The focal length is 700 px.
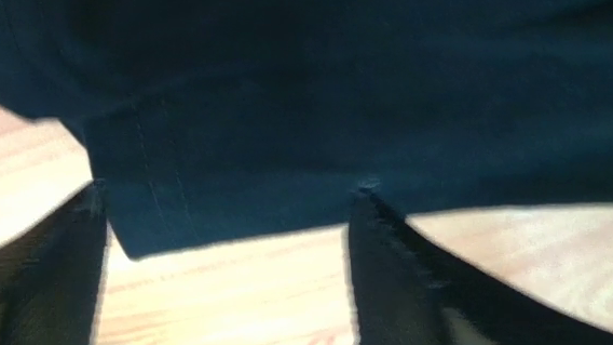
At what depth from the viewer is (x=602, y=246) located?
0.204 meters

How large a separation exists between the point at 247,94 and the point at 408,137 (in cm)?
3.9

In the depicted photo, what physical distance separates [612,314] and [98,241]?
0.165 metres

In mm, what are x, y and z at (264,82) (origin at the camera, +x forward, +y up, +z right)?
(156, 20, -10)

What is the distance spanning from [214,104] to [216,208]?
0.095 feet

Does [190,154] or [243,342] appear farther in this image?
[243,342]

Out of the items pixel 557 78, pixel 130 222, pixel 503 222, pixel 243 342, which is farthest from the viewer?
pixel 243 342

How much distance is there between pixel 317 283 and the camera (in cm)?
22.9

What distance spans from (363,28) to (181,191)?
2.63 inches

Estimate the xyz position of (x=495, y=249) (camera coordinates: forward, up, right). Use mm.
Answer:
(209, -21, 53)

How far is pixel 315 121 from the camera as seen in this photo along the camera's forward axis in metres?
0.166

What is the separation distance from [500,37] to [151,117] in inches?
3.06

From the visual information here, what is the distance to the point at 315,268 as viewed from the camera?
0.222 m

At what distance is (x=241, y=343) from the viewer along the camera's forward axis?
10.24 inches

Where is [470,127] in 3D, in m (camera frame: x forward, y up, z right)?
(0.165, 0.011, 0.037)

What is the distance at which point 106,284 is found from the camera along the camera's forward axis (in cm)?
23.8

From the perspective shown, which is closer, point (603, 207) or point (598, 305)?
point (603, 207)

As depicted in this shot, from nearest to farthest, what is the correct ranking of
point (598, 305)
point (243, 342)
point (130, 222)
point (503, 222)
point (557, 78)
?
point (557, 78) < point (130, 222) < point (503, 222) < point (598, 305) < point (243, 342)

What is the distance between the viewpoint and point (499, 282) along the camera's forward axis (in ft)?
0.325

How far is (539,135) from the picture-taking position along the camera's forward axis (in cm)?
16.4

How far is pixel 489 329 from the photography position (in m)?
0.080

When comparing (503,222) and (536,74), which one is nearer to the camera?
(536,74)

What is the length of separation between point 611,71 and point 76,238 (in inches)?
4.35
